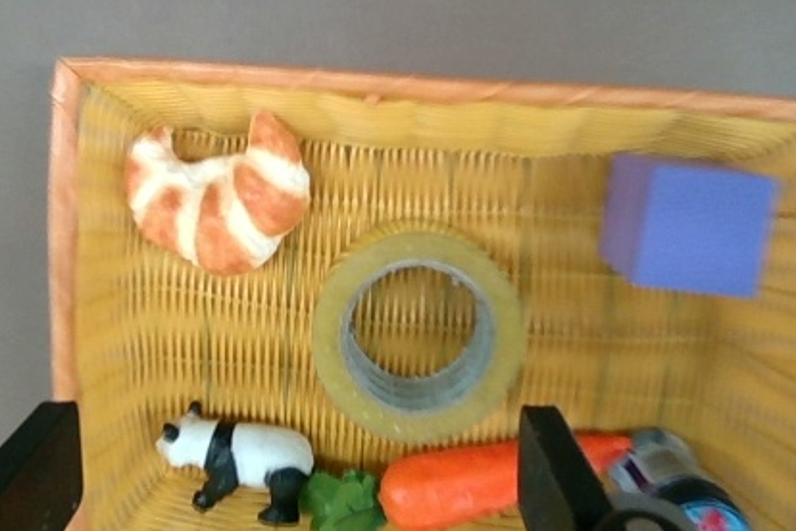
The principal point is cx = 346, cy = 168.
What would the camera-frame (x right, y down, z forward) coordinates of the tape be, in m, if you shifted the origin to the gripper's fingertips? (0.056, 0.066, 0.233)
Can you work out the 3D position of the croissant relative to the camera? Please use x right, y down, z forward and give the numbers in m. (-0.065, 0.023, 0.388)
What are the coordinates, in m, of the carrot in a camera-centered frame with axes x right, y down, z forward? (0.047, 0.180, 0.413)
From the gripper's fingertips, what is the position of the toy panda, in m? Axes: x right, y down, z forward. (-0.040, 0.100, 0.254)
